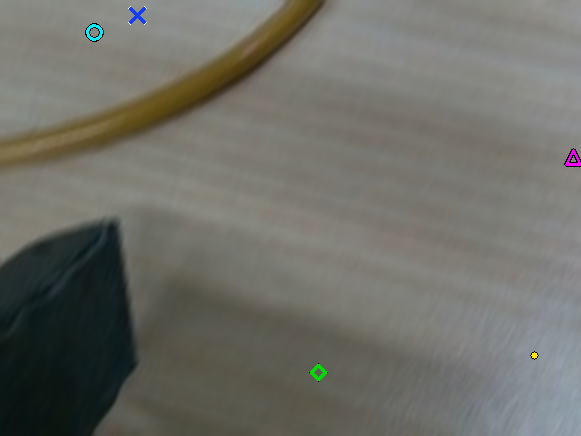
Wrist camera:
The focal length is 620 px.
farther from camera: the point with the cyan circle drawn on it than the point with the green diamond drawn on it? yes
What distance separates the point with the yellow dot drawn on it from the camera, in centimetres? 10.7 cm
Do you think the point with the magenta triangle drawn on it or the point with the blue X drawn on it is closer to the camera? the point with the magenta triangle drawn on it
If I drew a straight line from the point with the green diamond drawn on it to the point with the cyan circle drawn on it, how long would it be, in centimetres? 10.2 cm
